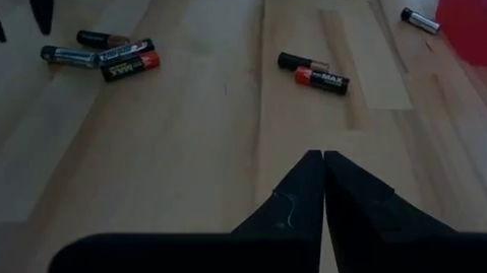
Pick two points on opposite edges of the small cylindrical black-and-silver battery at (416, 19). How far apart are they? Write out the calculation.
True size ≈ 4.8 cm
Edges: (401, 12), (438, 30)
Size in the image = √((438 - 401)² + (30 - 12)²) = 41 px
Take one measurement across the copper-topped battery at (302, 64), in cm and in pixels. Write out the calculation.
True size ≈ 4.7 cm
Edges: (277, 58), (326, 71)
Size in the image = √((326 - 277)² + (71 - 58)²) = 51 px
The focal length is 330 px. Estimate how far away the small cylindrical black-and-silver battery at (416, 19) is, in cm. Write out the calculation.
Depth = focal length · true size / size in the image = 330 · 4.8 / 41 = 38.6 cm
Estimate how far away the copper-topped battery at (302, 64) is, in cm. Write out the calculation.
Depth = focal length · true size / size in the image = 330 · 4.7 / 51 = 30.4 cm
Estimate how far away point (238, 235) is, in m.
0.036
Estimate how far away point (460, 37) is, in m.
0.354
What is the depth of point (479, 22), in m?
0.320
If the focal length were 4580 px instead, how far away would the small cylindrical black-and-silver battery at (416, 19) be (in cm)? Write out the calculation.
Depth = focal length · true size / size in the image = 4580 · 4.8 / 41 = 536.2 cm
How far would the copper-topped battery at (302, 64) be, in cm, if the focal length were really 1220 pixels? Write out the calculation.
Depth = focal length · true size / size in the image = 1220 · 4.7 / 51 = 112.4 cm
